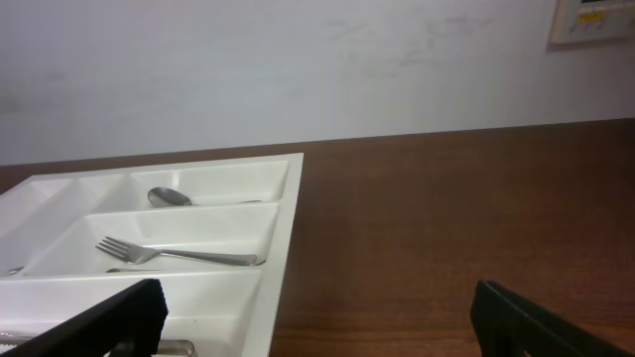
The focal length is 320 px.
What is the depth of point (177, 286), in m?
0.286
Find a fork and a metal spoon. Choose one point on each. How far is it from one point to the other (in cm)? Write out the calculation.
Fork: pixel (135, 254), depth ≈ 37.7 cm
Metal spoon: pixel (164, 197), depth ≈ 46.3 cm
Offset in the image plane ≈ 6.1 cm
Depth offset = 46.3 - 37.7 = 8.6 cm
Total distance = √(offset in the image plane² + depth offset²) = √(6.1² + 8.6²) = 10.5 cm
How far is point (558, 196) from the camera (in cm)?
39.1
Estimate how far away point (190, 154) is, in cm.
64.1
